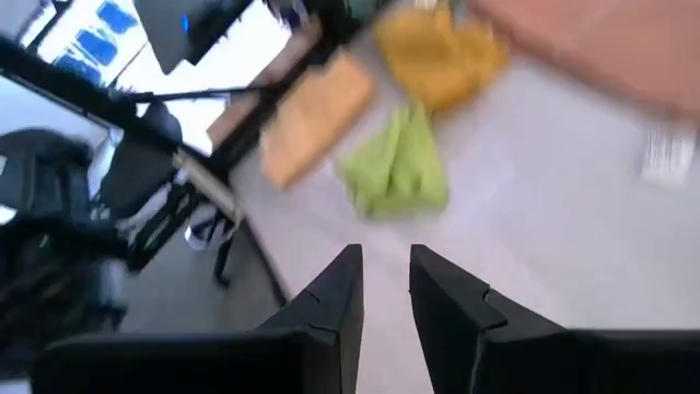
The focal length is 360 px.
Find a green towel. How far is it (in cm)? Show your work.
Location: (392, 171)
Edge pixels: (346, 181), (438, 153)
Size in the image = √((438 - 346)² + (181 - 153)²) = 96 px
Real size ≈ 12.9 cm
Depth = focal length × real size / size in the image = 360 × 12.9 / 96 = 48.4 cm
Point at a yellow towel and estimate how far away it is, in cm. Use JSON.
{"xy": [445, 60], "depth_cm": 49.7}
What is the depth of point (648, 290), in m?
0.32
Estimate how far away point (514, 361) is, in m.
0.05
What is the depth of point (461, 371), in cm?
6.8
